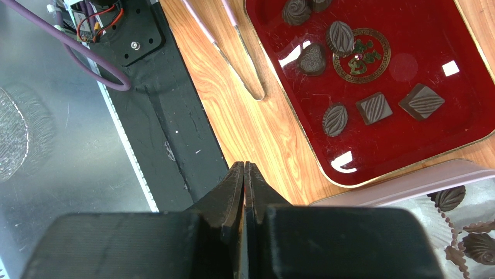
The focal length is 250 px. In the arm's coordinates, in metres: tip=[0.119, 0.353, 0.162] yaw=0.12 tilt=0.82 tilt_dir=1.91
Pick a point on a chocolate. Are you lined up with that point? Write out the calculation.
Chocolate: pixel (422, 102)
Where the gripper would land if it went straight down: (274, 142)
Offset right in the picture: about 0.142 m
Offset up in the picture: about 0.042 m
Picture right, in the arm's axes = (cos(yaw), sin(yaw)) = (cos(0.12), sin(0.12)) = (0.993, 0.120)
Picture up, in the arm's axes = (-sin(yaw), cos(yaw)) = (-0.120, 0.993)
Move = offset right * picture right + offset up * picture up = 0.142 * (0.993, 0.120) + 0.042 * (-0.120, 0.993) = (0.136, 0.059) m
Target = tip + move = (0.119, 0.353) + (0.136, 0.059) = (0.255, 0.412) m
Distance to move = sqrt(0.136^2 + 0.059^2) = 0.148 m
Lined up (within 0.02 m)? 0.148 >= 0.02, so no
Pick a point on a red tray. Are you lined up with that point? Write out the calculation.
Red tray: pixel (425, 41)
Where the gripper would land if it went straight down: (274, 142)
Offset right in the picture: about 0.148 m
Offset up in the picture: about 0.102 m
Picture right, in the arm's axes = (cos(yaw), sin(yaw)) = (cos(0.12), sin(0.12)) = (0.993, 0.120)
Picture up, in the arm's axes = (-sin(yaw), cos(yaw)) = (-0.120, 0.993)
Move = offset right * picture right + offset up * picture up = 0.148 * (0.993, 0.120) + 0.102 * (-0.120, 0.993) = (0.135, 0.119) m
Target = tip + move = (0.119, 0.353) + (0.135, 0.119) = (0.254, 0.472) m
Distance to move = sqrt(0.135^2 + 0.119^2) = 0.180 m
Lined up (within 0.02 m)? 0.180 >= 0.02, so no
